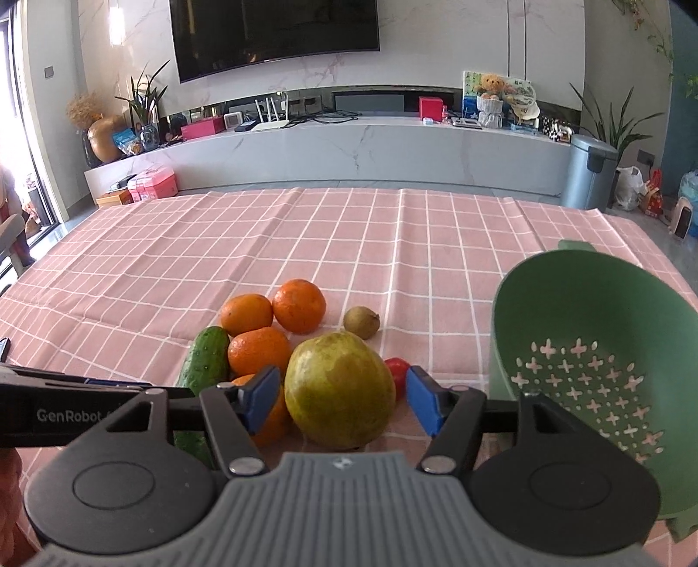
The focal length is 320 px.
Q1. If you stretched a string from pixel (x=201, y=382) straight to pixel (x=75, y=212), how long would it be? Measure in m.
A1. 2.9 meters

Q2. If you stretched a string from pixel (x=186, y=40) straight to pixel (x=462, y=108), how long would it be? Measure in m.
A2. 1.6 meters

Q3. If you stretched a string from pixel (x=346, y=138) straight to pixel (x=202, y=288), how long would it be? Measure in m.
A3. 1.4 meters

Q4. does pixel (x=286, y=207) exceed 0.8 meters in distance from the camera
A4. no

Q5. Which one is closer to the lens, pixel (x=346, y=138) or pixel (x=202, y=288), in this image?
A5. pixel (x=202, y=288)

